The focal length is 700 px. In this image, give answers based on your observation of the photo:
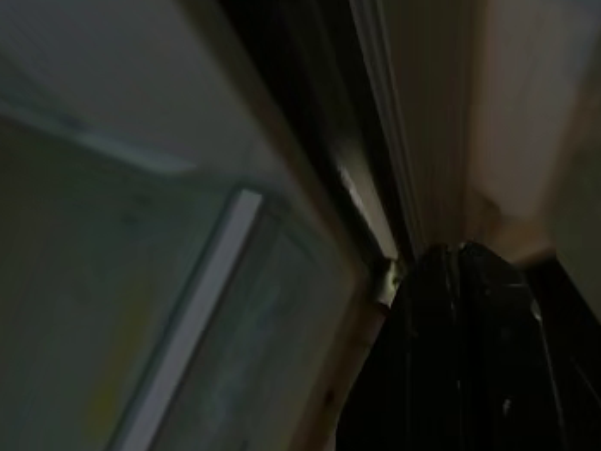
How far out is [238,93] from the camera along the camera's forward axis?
25.8cm

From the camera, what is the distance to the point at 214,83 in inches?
10.10

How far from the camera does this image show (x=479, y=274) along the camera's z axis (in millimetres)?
92

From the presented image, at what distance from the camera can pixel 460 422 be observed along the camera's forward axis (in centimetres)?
7.3
